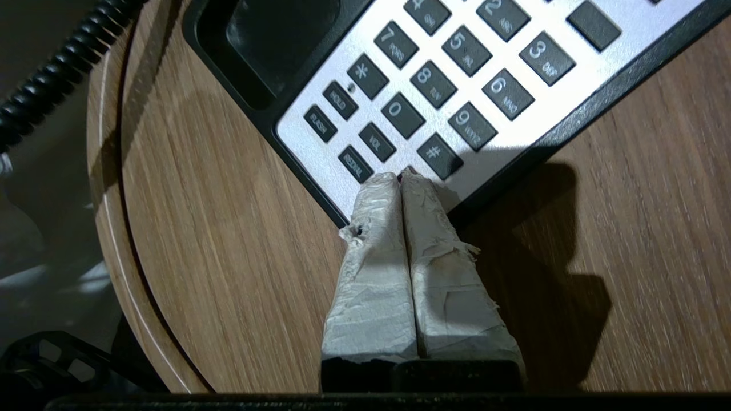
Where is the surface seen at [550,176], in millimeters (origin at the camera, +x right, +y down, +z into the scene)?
(78, -13, 155)

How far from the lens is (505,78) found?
0.389 ft

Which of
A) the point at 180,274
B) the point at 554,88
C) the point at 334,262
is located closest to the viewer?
the point at 554,88

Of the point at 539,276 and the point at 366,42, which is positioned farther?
the point at 539,276

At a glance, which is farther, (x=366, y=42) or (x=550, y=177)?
(x=550, y=177)

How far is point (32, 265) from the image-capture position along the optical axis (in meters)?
0.411

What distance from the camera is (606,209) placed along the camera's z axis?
15.0cm

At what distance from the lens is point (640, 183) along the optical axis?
0.145 metres

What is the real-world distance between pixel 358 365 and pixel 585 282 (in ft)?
0.420

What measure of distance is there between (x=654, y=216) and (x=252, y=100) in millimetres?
173

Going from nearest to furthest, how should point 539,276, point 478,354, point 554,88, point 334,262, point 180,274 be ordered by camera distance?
1. point 478,354
2. point 554,88
3. point 539,276
4. point 334,262
5. point 180,274

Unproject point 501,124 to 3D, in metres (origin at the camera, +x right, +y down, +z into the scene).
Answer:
(0.045, -0.028, 0.122)

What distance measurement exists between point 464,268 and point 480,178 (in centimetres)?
5.2

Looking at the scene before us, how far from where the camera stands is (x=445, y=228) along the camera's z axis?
0.095 meters

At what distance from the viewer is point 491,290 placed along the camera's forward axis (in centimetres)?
16.8

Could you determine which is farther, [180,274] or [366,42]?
[180,274]

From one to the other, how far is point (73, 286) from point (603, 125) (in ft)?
1.955

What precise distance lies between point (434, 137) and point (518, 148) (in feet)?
0.094

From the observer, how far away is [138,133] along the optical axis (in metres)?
0.215

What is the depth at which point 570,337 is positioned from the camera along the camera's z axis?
0.160 m

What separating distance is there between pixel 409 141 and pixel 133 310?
200 millimetres

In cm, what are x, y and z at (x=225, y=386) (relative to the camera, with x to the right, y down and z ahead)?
(-8.3, 10.5, 21.5)

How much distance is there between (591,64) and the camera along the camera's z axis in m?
0.110
